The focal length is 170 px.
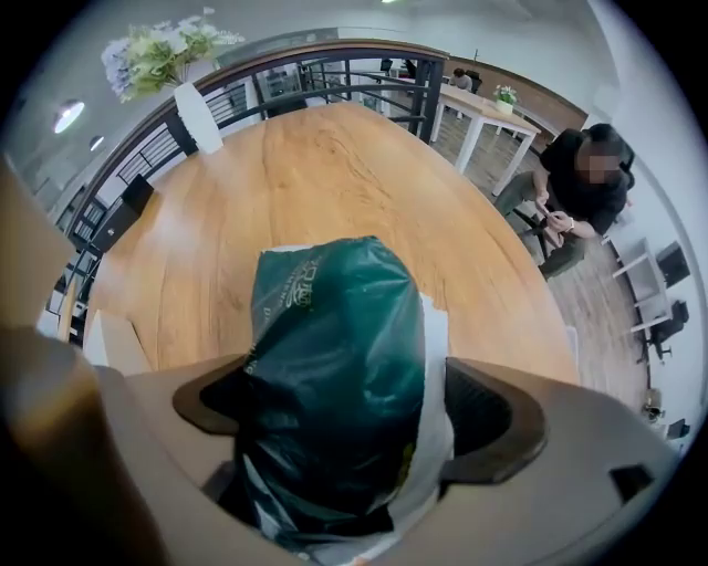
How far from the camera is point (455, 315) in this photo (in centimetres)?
13.2

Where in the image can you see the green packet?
(337, 332)

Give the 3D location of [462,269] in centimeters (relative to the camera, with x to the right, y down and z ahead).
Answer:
(11.2, -0.9, 14.9)

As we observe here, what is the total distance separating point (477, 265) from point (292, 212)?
0.713 ft

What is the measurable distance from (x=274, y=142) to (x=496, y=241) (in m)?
0.447

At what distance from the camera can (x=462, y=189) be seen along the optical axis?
19.6 centimetres

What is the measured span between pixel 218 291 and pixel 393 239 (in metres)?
0.195

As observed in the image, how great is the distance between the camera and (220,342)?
0.435ft

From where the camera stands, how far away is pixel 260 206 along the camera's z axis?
20.0cm

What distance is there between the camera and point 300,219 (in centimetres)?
18.4

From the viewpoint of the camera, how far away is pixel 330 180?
0.211 m

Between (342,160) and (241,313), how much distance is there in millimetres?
254

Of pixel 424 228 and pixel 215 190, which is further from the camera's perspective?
pixel 215 190

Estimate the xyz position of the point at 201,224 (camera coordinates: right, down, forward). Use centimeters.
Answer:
(-22.7, -8.2, 19.8)

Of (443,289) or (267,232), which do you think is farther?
(267,232)

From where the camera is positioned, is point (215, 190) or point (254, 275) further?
point (215, 190)

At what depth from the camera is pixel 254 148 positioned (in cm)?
28.7

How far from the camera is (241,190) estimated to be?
0.724ft
